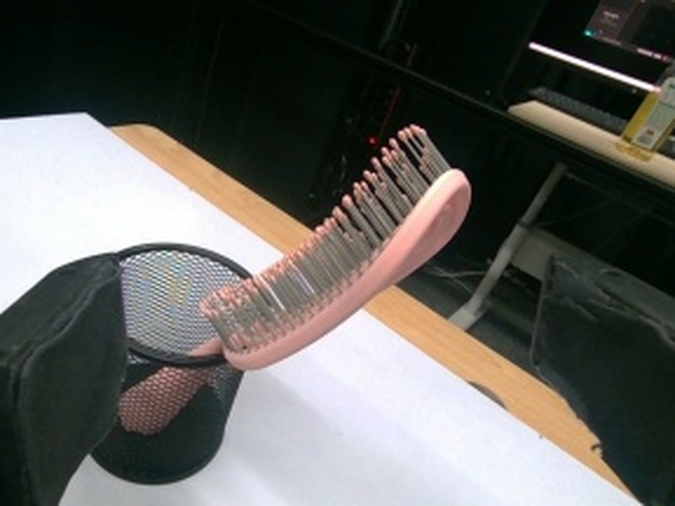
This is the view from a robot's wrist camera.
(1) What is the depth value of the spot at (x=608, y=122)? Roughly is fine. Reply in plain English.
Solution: The camera is separated from the spot at (x=608, y=122) by 4 feet.
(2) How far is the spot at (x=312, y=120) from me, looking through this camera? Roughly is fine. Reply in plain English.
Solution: From the viewpoint of this photo, the spot at (x=312, y=120) is 5 feet away.
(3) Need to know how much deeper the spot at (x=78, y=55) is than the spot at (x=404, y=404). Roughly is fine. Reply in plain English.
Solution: Compared with the spot at (x=404, y=404), the spot at (x=78, y=55) is farther from the lens by 3 feet.
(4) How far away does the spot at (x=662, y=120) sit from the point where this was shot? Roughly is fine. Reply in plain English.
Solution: The scene depth at the spot at (x=662, y=120) is 4 feet.
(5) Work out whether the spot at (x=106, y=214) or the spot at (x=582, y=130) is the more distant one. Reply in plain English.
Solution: For the spot at (x=106, y=214) versus the spot at (x=582, y=130), the deeper object is the spot at (x=582, y=130).
